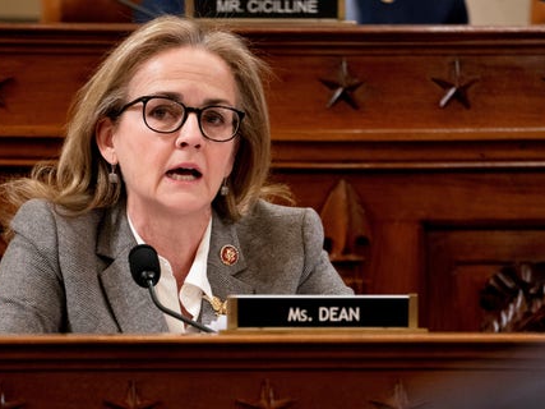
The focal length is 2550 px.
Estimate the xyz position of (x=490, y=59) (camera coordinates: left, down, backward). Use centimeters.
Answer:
(-46, -30, -534)

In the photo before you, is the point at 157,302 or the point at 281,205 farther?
the point at 281,205

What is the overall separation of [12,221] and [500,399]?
11.8 feet

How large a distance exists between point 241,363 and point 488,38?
7.95 feet

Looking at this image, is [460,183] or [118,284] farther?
[460,183]

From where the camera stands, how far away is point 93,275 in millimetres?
4412

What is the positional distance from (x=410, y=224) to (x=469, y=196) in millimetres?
137

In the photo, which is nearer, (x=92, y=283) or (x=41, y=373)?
(x=41, y=373)

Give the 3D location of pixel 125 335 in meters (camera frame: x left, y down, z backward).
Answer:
(0.17, 0.16, -3.03)

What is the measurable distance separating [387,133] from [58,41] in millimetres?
709

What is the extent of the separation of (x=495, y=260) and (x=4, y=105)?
108 centimetres

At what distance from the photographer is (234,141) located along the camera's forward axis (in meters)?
4.70

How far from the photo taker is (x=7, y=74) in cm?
527

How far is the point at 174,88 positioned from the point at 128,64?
154 mm

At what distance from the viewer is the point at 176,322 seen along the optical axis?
4452mm

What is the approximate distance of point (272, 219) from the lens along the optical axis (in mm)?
4813

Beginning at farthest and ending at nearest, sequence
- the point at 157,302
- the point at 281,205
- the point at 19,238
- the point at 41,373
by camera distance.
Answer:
the point at 281,205, the point at 19,238, the point at 157,302, the point at 41,373

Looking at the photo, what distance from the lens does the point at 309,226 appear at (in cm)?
474

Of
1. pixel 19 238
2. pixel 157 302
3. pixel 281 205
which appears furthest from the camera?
pixel 281 205

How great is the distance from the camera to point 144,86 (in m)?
4.56

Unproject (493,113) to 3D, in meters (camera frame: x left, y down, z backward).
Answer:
(-0.46, -0.19, -5.33)

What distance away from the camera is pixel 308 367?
9.95 feet

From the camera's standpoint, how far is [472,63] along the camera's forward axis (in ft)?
17.5
